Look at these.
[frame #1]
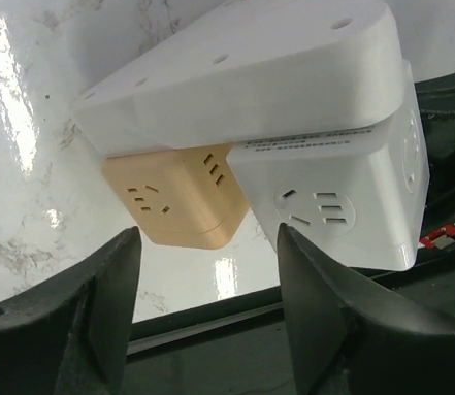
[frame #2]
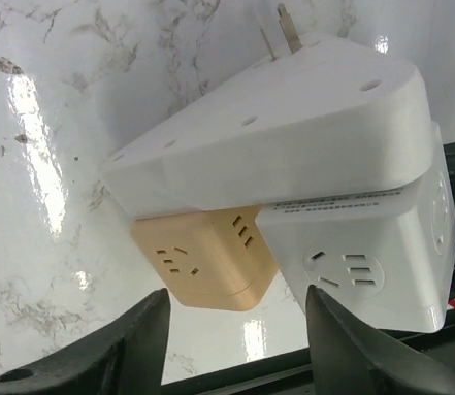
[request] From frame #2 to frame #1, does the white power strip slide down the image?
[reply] no
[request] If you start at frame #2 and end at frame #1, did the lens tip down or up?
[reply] down
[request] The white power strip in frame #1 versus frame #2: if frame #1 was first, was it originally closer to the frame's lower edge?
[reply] no
